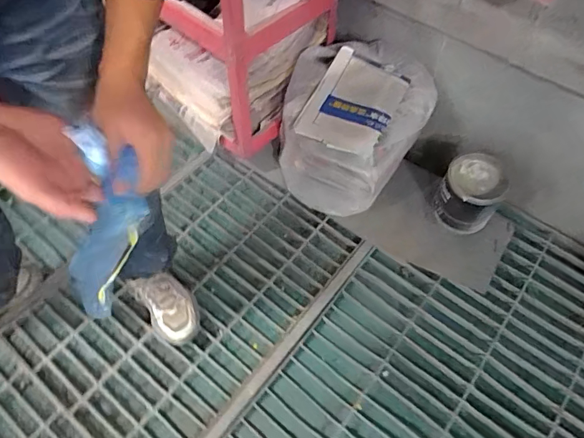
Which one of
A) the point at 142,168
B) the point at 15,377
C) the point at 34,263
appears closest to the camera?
the point at 142,168

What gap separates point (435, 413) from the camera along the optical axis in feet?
3.27

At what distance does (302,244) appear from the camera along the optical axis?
119.4cm

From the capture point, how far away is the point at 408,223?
1.23 m

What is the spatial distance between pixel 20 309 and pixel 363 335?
0.83 metres

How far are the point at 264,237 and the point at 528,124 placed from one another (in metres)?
0.72

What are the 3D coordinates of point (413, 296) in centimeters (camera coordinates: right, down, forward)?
(31.0, 19.6, 112.5)

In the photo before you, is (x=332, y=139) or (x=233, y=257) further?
(x=233, y=257)

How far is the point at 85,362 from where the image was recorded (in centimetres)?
100.6

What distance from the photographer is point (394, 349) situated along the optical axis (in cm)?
106.1

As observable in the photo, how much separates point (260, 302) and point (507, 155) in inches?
30.71

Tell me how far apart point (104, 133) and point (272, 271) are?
75.6 cm

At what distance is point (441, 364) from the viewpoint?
1051 mm

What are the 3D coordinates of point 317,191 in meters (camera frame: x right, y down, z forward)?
(0.067, -0.071, 1.151)

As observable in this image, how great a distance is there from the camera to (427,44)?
103.5cm

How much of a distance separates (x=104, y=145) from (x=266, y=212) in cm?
80.7

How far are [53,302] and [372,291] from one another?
78.7cm

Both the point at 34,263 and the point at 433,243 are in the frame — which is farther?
the point at 433,243

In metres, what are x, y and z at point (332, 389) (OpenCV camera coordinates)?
(0.093, 0.392, 1.020)

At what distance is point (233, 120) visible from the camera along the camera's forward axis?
3.562ft

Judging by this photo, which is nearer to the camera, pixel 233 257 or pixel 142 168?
pixel 142 168

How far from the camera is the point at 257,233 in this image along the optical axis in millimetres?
1200

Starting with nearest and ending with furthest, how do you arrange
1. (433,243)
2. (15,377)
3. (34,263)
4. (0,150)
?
(0,150) → (15,377) → (34,263) → (433,243)
